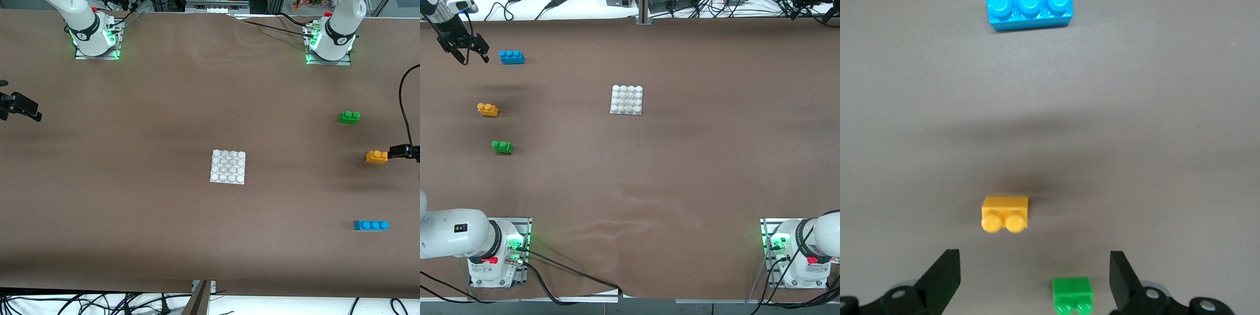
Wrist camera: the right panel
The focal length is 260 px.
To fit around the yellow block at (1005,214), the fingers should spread 6.3 centimetres.
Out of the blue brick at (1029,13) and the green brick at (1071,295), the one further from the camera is the green brick.
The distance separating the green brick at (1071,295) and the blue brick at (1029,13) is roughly 40.0 centimetres.
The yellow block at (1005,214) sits 35.1 centimetres from the camera.
